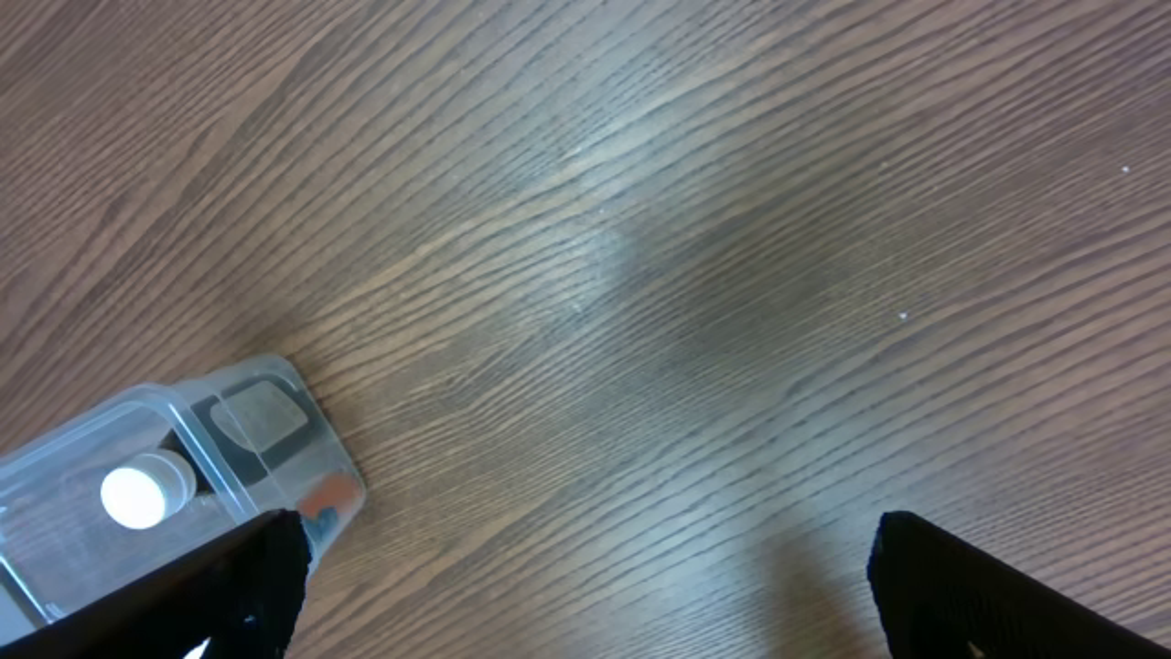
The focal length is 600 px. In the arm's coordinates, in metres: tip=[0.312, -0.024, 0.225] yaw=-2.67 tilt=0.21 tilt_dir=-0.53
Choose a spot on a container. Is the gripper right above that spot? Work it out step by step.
Container: pixel (233, 421)
Where the gripper would land: (632, 285)
Gap right in the picture ≈ -0.199 m
Gap up in the picture ≈ -0.066 m
Picture right, in the arm's axes = (cos(yaw), sin(yaw)) = (cos(-2.67), sin(-2.67)) = (-0.891, -0.454)
Picture up, in the arm's axes = (-sin(yaw), cos(yaw)) = (0.454, -0.891)
Move = gap right × picture right + gap up × picture up = -0.199 × (-0.891, -0.454) + (-0.066) × (0.454, -0.891) = (0.147, 0.149) m
Target = tip + move = (0.312, -0.024) + (0.147, 0.149) = (0.459, 0.125) m
Length of the move = √(0.147² + 0.149²) = 0.209 m
Lined up (within 0.02 m)? 0.209 ≥ 0.02, so no
